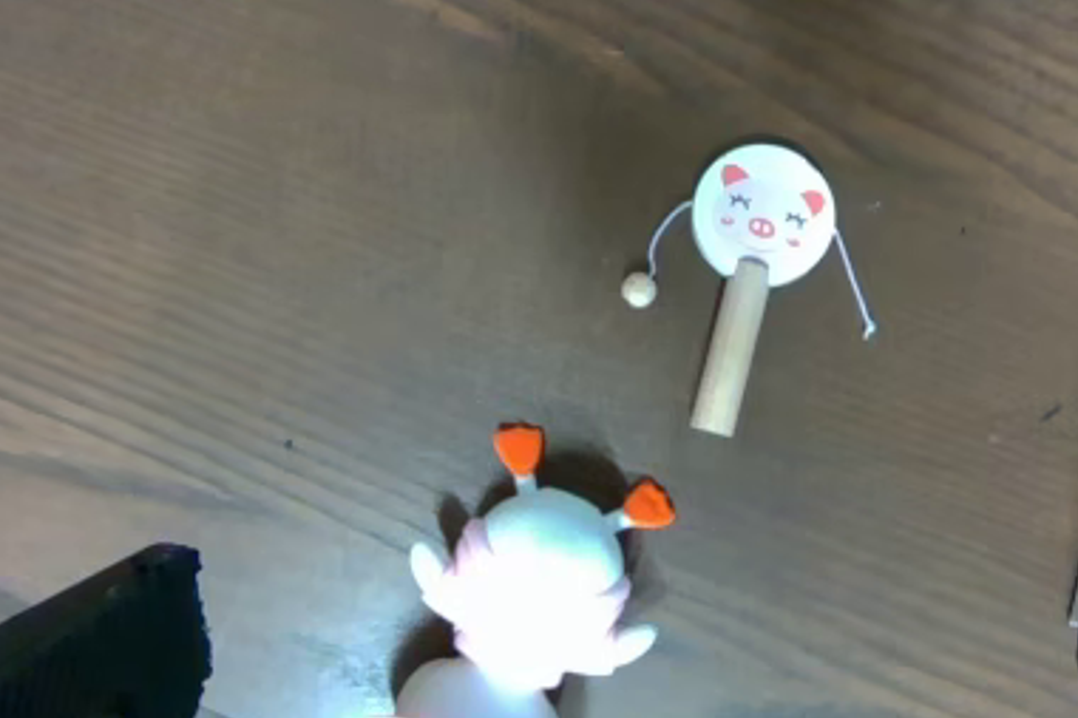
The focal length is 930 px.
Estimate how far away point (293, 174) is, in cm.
32.5
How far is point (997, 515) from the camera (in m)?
0.32
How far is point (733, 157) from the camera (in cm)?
32.5
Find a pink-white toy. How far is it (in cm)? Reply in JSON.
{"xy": [531, 583], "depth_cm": 26.8}
